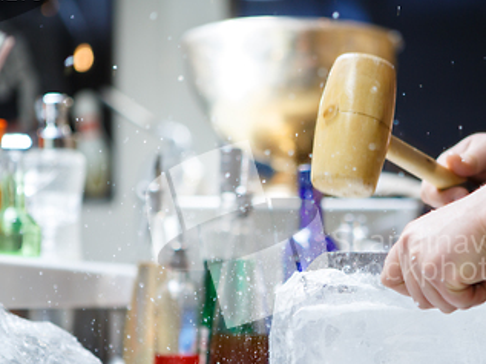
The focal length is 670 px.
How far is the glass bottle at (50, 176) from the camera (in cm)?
149.4
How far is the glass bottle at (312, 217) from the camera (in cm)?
90.8
